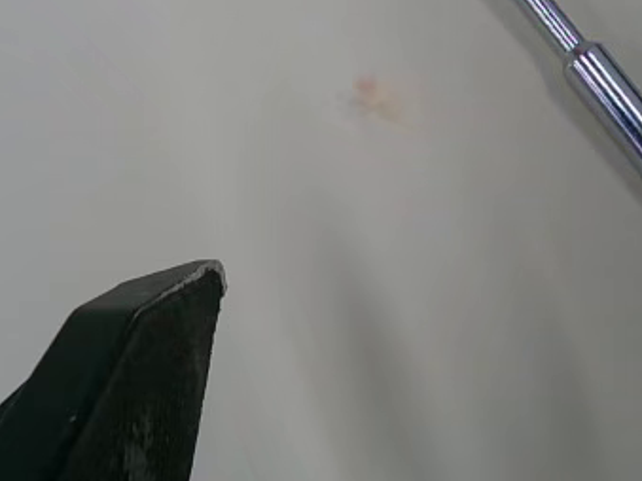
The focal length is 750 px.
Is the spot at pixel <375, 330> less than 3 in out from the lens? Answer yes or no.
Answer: no
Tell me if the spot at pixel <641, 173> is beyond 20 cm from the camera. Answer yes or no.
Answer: no
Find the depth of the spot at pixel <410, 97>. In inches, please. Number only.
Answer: 6.1
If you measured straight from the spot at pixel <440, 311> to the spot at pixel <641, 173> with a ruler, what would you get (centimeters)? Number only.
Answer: 4.9
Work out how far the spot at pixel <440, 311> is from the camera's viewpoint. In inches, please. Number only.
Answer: 5.9
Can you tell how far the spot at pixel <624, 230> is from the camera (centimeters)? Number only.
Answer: 14.3
